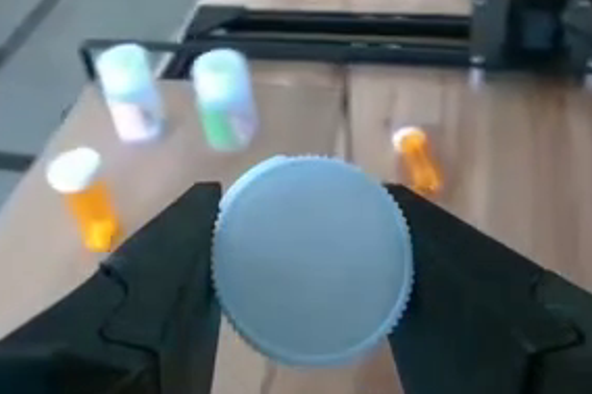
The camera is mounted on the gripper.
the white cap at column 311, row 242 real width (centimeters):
2.5
